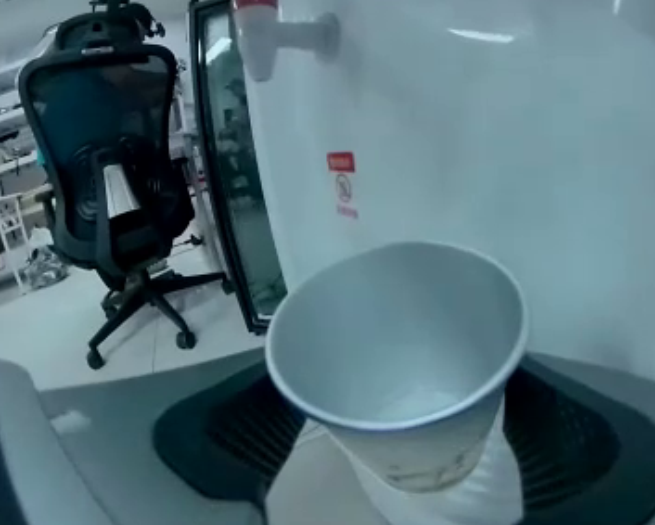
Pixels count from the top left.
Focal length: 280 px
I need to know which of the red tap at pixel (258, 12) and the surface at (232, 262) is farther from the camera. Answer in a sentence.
Comparing the red tap at pixel (258, 12) with the surface at (232, 262), the object at greater depth is the surface at (232, 262).

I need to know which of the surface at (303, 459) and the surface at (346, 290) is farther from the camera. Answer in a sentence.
Comparing the surface at (303, 459) with the surface at (346, 290), the object at greater depth is the surface at (303, 459).

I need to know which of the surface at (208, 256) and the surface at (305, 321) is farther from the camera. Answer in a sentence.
Comparing the surface at (208, 256) with the surface at (305, 321), the object at greater depth is the surface at (208, 256).

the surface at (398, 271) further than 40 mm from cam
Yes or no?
Yes

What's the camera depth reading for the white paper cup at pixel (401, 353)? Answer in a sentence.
The photo places the white paper cup at pixel (401, 353) at a depth of 102 mm.

